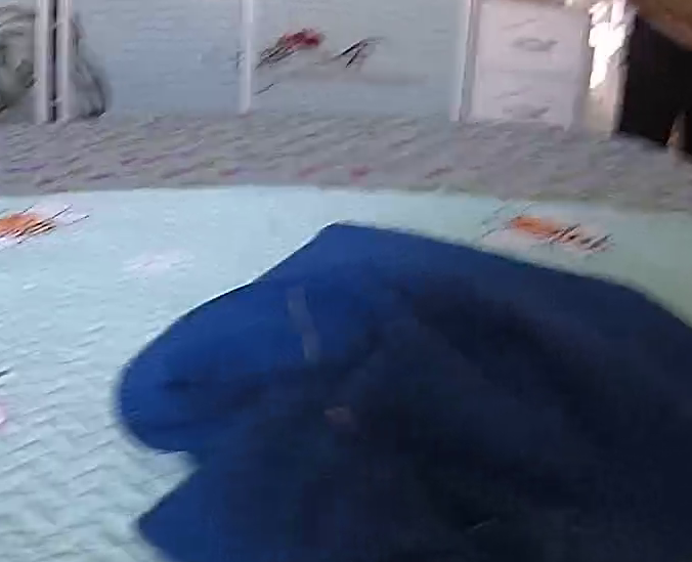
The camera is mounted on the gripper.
which is nearer, the point at (428, 4) or the point at (631, 488)
A. the point at (428, 4)
B. the point at (631, 488)
B.
What's the depth to the point at (491, 96)?
A. 29.7 centimeters
B. 247.4 centimeters
C. 60.1 centimeters
D. 122.0 centimeters
B.
How far does the camera sit from the point at (500, 299)?
A. 64.3 centimeters
B. 38.0 centimeters
B.
How far does the camera sit from the point at (44, 219)?
A. 80.5 centimeters
B. 21.4 centimeters
C. 41.5 centimeters
A.
Please verify whether the lens is less than 10 centimeters from the point at (222, 461).
A. Yes
B. No
B.
what depth is the point at (432, 169) at
A. 52.5 centimeters
B. 112.1 centimeters
C. 76.7 centimeters
D. 35.9 centimeters
B.
